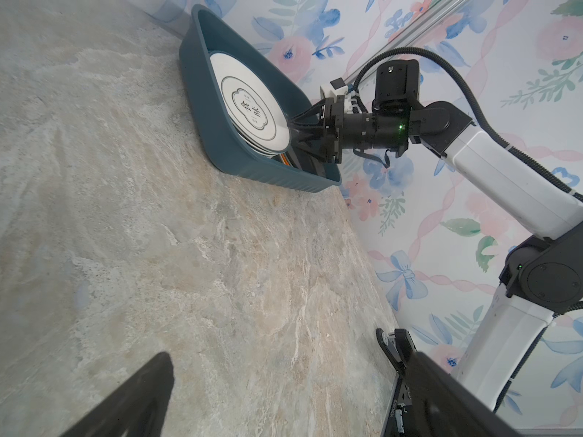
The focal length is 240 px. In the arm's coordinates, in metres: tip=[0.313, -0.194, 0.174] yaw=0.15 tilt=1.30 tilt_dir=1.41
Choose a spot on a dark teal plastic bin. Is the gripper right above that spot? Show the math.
Dark teal plastic bin: at (222, 143)
Spot straight below the gripper: (121, 405)
Offset right in the image ≈ -0.002 m
Offset up in the image ≈ 0.260 m
Image right, in the arm's axes = (cos(yaw), sin(yaw)) = (cos(0.15), sin(0.15)) = (0.989, 0.149)
Image up, in the arm's axes = (-sin(yaw), cos(yaw)) = (-0.149, 0.989)
Move = offset right × image right + offset up × image up = -0.002 × (0.989, 0.149) + 0.260 × (-0.149, 0.989) = (-0.041, 0.257) m
New position = tip + move = (0.313, -0.194) + (-0.041, 0.257) = (0.272, 0.063) m
Length of the move = √((-0.041)² + 0.257²) = 0.260 m
Lined up (within 0.02 m)? 0.260 ≥ 0.02, so no
